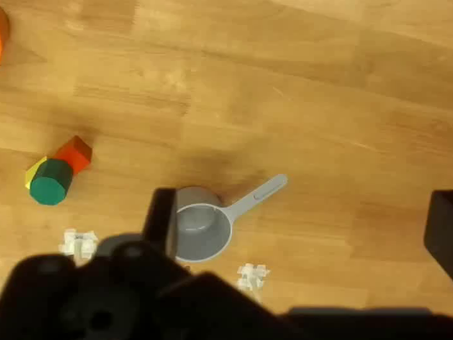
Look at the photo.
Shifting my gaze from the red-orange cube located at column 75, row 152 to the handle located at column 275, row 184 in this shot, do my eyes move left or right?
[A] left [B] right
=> B
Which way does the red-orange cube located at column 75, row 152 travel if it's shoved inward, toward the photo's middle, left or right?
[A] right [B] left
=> A
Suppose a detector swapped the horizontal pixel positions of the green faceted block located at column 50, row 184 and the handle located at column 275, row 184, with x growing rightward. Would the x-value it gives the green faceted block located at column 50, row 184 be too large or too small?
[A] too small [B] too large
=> B
